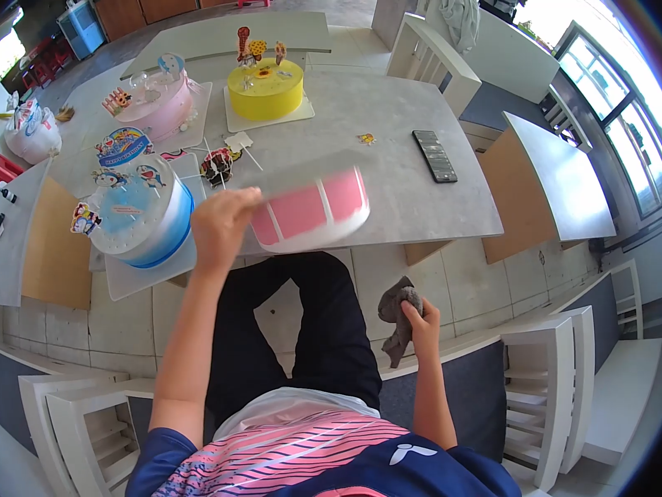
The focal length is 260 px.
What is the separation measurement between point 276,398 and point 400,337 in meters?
0.239

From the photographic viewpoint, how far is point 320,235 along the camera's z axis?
1.046ft

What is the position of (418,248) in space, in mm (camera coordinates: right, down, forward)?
(354, -2, 990)

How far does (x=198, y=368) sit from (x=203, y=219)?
187 mm

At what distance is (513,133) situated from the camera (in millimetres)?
735

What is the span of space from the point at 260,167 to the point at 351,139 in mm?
216

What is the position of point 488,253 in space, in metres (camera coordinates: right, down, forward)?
(0.743, 0.015, 1.035)

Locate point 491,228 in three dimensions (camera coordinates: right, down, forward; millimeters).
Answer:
(400, -52, 542)

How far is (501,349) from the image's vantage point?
0.670m

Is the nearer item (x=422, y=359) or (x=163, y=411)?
(x=163, y=411)

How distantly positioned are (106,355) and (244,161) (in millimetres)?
1026

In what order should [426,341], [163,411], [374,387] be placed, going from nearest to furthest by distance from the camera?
[163,411] < [426,341] < [374,387]

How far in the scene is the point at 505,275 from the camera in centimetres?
109.4

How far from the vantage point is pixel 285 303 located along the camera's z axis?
2.902 ft

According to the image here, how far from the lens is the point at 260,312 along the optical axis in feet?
2.849

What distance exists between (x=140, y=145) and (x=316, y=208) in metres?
0.353

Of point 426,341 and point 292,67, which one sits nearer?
point 426,341

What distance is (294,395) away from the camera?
15.25 inches

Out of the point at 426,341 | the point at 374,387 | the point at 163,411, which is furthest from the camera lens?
the point at 374,387

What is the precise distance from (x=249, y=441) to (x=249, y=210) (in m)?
0.259

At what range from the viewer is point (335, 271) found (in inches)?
25.15

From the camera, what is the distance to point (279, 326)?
0.877 metres

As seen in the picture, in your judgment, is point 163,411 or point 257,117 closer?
point 163,411
